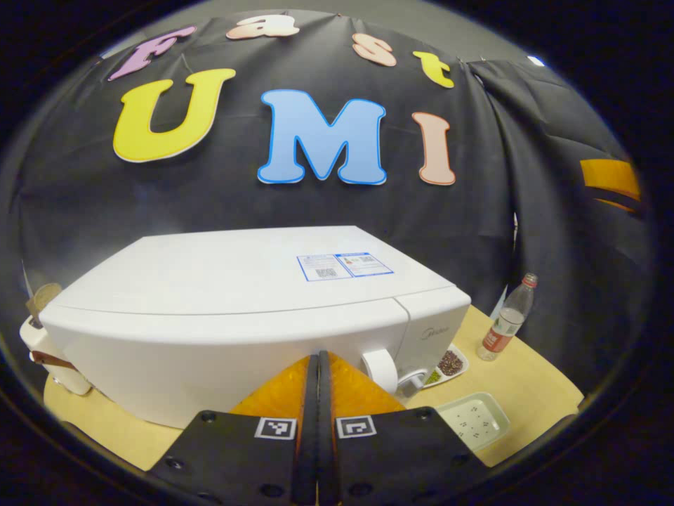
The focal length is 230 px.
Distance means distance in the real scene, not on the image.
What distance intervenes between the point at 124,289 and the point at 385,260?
0.924ft

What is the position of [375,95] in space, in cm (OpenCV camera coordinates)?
(13.7, -54.7, 52.4)

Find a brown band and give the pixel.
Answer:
[47,358]

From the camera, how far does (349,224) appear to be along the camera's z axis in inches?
23.61

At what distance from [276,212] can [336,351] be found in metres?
0.443

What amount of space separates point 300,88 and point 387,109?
27.0 centimetres

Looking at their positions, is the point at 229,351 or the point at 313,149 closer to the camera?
the point at 229,351

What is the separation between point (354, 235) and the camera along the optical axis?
13.87 inches

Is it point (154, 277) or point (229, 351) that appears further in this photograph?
point (154, 277)

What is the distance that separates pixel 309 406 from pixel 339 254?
0.668 feet

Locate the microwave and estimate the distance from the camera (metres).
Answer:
[246,310], 0.145 metres

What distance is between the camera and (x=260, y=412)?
68 millimetres

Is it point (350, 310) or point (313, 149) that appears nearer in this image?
point (350, 310)

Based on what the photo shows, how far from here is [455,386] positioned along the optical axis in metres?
0.328

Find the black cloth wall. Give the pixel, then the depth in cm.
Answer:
(484, 211), 73.1 cm

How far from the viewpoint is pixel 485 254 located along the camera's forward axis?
30.95 inches

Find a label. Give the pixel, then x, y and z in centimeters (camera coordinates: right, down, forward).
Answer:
(344, 265), at (0.8, 1.5, 23.5)

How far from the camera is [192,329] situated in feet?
0.376

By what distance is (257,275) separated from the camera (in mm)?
199

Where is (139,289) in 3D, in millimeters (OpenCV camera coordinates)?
(-179, 37, 143)

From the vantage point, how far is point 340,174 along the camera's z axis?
545mm
